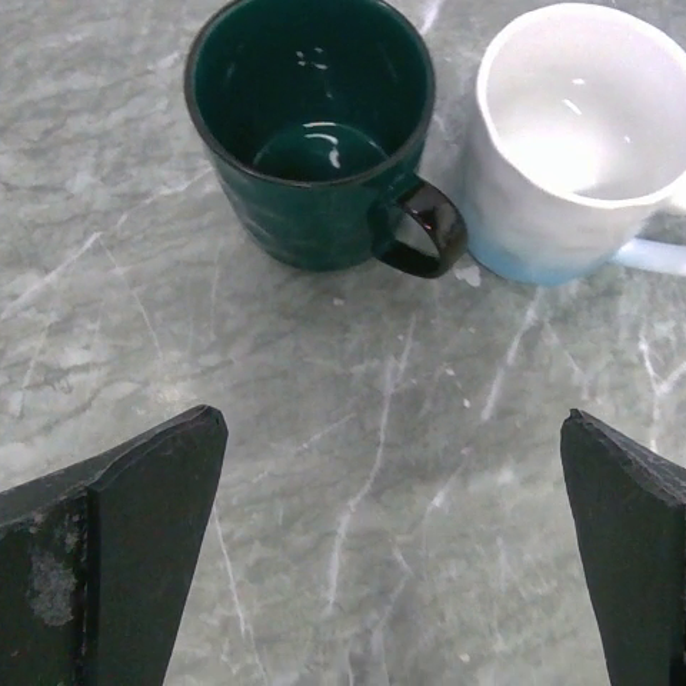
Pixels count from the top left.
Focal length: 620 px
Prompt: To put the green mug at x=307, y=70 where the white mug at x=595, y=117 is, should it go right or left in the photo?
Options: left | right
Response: right

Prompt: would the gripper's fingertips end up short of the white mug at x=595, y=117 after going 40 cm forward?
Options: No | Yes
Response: No

